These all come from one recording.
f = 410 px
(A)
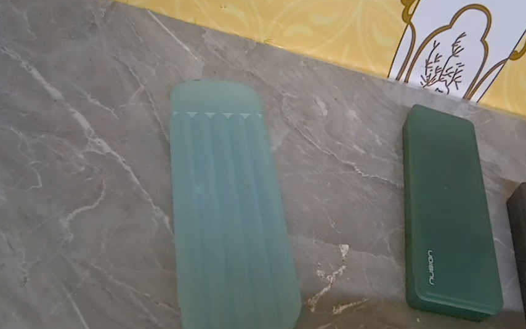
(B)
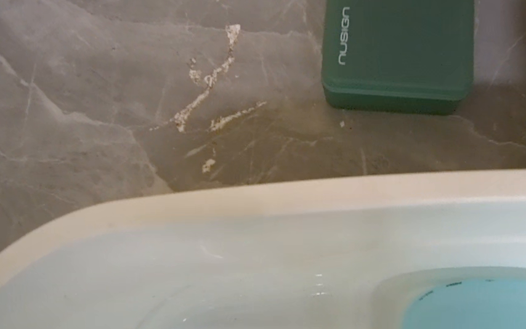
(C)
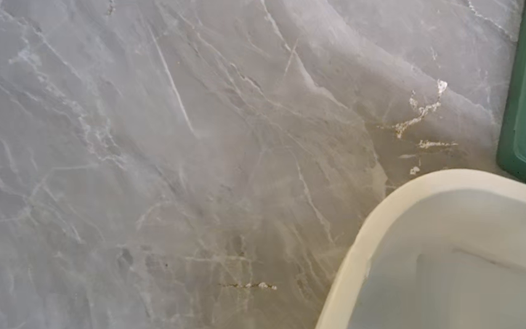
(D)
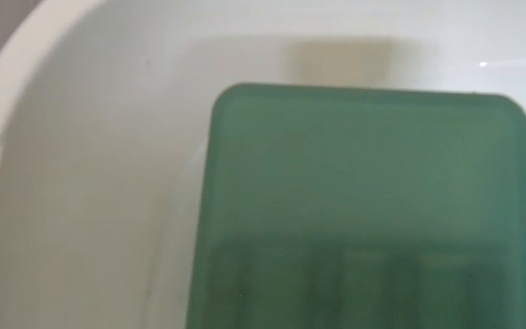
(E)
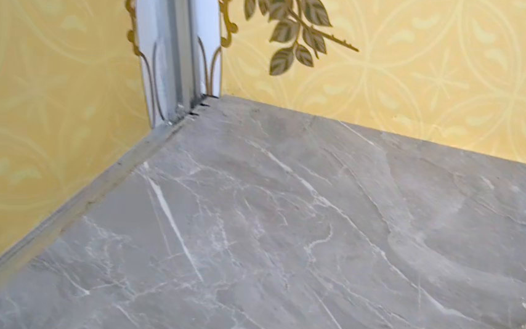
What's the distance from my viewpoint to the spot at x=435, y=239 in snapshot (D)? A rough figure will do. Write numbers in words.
Seventy-five millimetres.
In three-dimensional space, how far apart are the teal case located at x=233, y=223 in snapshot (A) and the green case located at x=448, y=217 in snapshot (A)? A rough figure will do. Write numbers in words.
One hundred seventy-two millimetres.
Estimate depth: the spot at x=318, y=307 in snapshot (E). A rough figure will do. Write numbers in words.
Two hundred seventy-four millimetres.
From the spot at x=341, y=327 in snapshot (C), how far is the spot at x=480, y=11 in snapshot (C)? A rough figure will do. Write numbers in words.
Two hundred eighty-six millimetres.
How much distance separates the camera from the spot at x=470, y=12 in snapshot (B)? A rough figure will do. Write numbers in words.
One hundred eighty-three millimetres.
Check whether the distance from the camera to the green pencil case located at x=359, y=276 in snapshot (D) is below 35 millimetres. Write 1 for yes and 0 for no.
0
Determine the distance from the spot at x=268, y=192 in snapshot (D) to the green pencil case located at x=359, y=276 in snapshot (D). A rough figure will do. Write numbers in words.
Twenty-four millimetres.
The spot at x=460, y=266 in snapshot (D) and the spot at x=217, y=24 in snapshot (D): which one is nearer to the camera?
The spot at x=460, y=266 in snapshot (D).
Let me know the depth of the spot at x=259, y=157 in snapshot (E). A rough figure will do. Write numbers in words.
Four hundred thirty-six millimetres.
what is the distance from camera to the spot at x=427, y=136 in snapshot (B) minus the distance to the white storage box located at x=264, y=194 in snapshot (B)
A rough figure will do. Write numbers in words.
Seventy-eight millimetres.
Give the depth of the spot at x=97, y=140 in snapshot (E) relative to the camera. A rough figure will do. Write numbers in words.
Four hundred seventy-two millimetres.
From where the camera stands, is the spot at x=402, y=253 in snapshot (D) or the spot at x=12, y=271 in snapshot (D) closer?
The spot at x=402, y=253 in snapshot (D).
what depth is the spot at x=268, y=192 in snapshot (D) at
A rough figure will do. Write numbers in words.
Eighty-five millimetres.
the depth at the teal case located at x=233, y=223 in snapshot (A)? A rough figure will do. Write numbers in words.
Three hundred ten millimetres.
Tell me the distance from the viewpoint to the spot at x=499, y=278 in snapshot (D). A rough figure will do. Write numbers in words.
Seventy-one millimetres.
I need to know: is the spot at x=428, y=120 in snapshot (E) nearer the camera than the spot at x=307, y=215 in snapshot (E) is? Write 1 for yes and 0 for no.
0
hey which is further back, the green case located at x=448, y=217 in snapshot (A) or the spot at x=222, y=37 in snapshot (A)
The spot at x=222, y=37 in snapshot (A).
